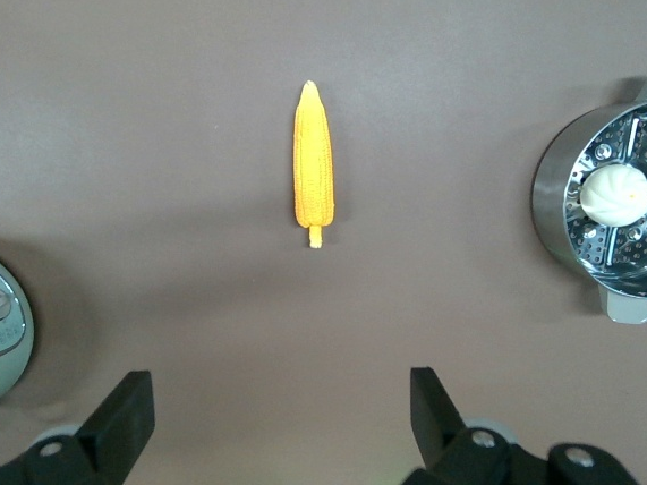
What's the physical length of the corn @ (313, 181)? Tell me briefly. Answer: Looks like 20.9 cm.
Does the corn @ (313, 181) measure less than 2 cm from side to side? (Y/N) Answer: N
